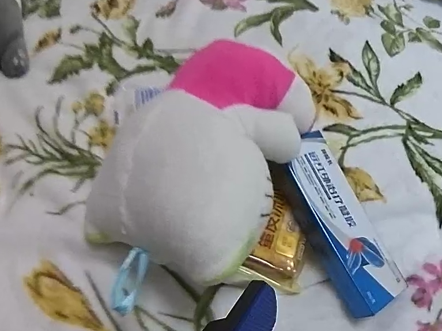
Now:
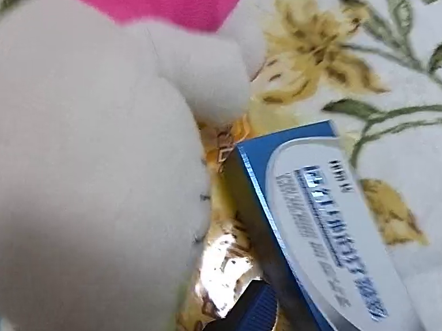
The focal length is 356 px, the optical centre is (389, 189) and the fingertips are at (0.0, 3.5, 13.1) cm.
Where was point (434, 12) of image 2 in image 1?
[396, 62]
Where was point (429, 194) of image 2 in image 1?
[388, 176]
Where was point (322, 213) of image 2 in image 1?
[319, 174]
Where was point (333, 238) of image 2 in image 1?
[325, 185]
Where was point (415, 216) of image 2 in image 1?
[379, 187]
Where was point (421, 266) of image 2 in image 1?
[383, 216]
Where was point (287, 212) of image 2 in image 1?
[301, 172]
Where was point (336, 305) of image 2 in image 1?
[329, 217]
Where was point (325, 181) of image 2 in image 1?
[319, 159]
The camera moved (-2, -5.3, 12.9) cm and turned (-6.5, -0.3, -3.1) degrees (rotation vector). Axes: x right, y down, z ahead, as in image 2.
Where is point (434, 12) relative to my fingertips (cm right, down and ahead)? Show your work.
Match in image 1: (396, 62)
Lens distortion: too large to triangulate
Depth by eye ~ 30.4 cm
Right of the camera ~ 4.3 cm
Down from the camera ~ -16.7 cm
Offset = (right, down, depth) - fingertips = (4.3, -16.7, 30.4) - (0.0, 3.5, 13.1) = (4.3, -20.2, 17.3) cm
Would closing now pinch that exact spot? no
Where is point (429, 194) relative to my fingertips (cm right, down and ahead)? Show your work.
Match in image 1: (388, 176)
Lens distortion: small
Without the rotation = (388, 176) rotated by (6.5, 0.3, 3.1) degrees = (392, 135)
Shift in y = 135 - 194 = -59 px
Pixels from centre = 135 - 189 = -54 px
Depth = (focal length * move down - pixels from centre * move ahead) / shift = (356 * (-5.3) - (-54) * 12.9) / (-59) = (-1886.8 - (-696.6)) / (-59) = -1190.2 / (-59) = 20.2 cm
Right of the camera = (x - centre x) * depth / focal length = (429 - 389) * 20.2 / 356 = 2.3 cm
Down from the camera = (y - centre y) * depth / focal length = (194 - 189) * 20.2 / 356 = 0.3 cm
Offset = (right, down, depth) - fingertips = (2.3, 0.3, 20.2) - (0.0, 3.5, 13.1) = (2.3, -3.2, 7.1) cm
Would closing now pinch that exact spot? no
